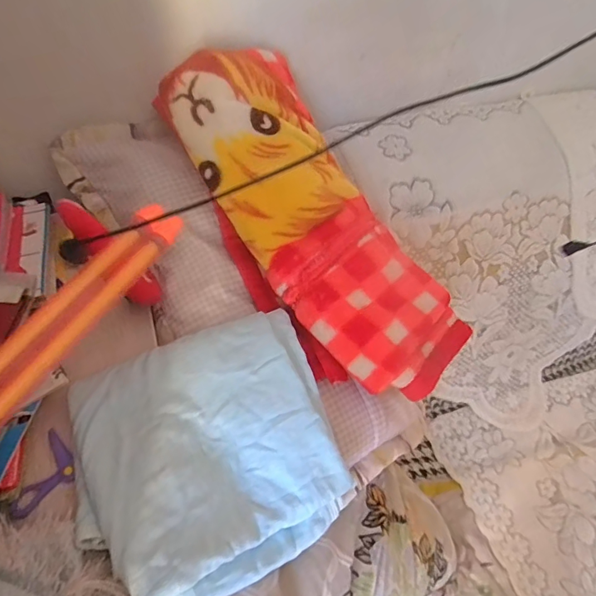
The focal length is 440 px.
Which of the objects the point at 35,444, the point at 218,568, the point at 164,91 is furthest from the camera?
the point at 164,91

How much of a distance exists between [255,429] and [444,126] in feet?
2.36

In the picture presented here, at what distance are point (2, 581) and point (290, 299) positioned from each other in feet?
1.38

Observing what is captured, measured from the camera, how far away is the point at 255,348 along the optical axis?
0.57 metres

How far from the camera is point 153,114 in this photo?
775mm

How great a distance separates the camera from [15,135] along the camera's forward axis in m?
0.77

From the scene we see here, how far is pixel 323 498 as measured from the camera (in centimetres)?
53.5

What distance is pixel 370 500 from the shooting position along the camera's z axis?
0.65 m

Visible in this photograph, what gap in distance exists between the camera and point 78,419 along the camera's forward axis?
532 mm

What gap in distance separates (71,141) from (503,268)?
85.1 centimetres

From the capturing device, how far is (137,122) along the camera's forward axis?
2.557ft

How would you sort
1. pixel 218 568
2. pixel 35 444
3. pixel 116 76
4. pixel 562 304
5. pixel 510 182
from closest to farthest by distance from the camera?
pixel 218 568
pixel 35 444
pixel 116 76
pixel 510 182
pixel 562 304

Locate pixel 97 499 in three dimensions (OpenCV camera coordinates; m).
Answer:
(-0.214, 0.215, 0.468)

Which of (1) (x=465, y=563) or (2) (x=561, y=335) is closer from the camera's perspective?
(1) (x=465, y=563)

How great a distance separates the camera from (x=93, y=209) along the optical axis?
2.328 feet

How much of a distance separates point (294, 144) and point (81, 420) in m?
0.47

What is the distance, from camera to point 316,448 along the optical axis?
545mm

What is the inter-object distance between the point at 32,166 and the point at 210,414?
596 millimetres

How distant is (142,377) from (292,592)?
0.31 metres

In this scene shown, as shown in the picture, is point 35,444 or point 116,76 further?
point 116,76

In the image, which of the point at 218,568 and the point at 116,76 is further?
the point at 116,76

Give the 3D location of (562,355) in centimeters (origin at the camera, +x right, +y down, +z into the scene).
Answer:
(67.4, 14.5, 112.1)

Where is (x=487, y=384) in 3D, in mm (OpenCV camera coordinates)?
(440, 200, 1024)
